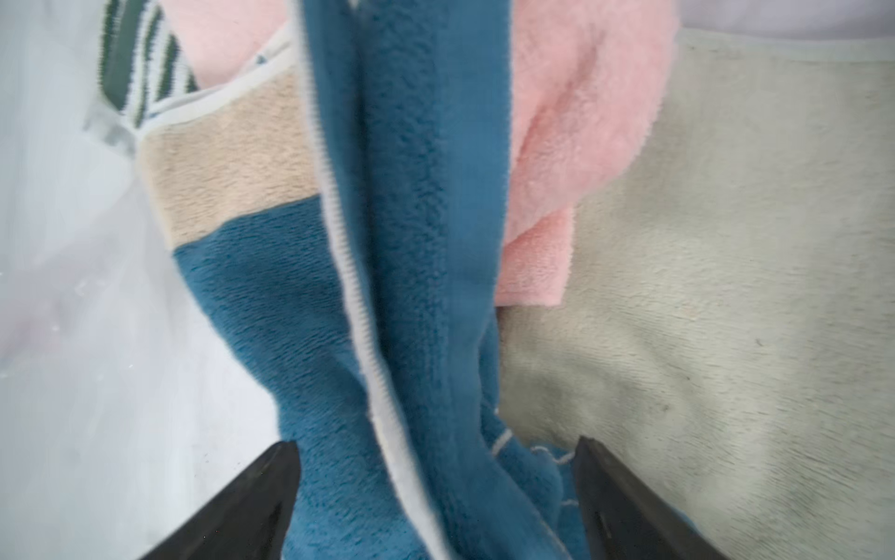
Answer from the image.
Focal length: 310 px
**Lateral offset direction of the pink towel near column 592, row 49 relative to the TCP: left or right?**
right

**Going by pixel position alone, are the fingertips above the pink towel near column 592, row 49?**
no

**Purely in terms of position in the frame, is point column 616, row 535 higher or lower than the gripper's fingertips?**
lower

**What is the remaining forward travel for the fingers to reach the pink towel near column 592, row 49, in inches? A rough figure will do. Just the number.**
2

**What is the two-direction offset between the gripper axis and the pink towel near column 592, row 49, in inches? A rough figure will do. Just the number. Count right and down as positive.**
(2, -4)

